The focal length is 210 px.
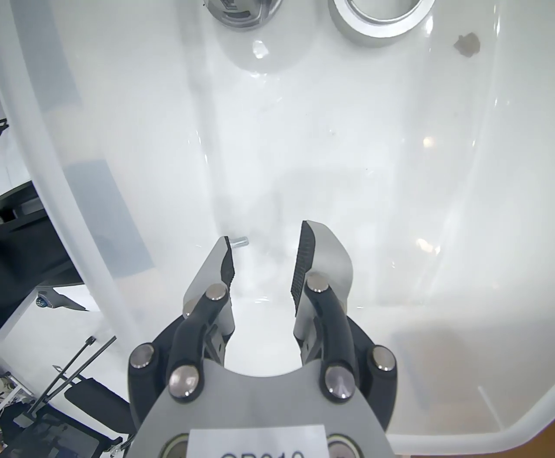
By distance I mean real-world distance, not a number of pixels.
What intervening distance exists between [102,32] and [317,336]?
0.20 meters

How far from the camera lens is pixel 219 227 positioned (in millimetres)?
162

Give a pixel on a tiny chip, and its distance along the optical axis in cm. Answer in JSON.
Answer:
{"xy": [466, 44], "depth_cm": 9.7}

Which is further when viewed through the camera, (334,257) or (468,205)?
(468,205)

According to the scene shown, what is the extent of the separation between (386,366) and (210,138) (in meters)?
0.14

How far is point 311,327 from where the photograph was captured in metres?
0.08

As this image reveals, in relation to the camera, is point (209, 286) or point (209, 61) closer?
point (209, 286)

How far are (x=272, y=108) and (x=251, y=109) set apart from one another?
1.3cm

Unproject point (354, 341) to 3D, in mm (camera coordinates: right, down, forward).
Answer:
(28, 41, 71)

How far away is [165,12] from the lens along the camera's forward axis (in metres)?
0.11

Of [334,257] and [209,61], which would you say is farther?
[209,61]

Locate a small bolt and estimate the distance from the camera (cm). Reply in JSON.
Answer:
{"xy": [239, 242], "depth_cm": 16.5}

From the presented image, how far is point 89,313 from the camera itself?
1.00 m

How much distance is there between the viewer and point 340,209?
143 mm

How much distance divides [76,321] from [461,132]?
1.57 metres

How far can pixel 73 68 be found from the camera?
0.417 ft

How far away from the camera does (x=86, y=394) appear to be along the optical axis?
2.116 feet

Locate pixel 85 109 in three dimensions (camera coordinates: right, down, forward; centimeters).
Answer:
(-12.9, -7.9, 13.7)

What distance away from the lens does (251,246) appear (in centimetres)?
16.5
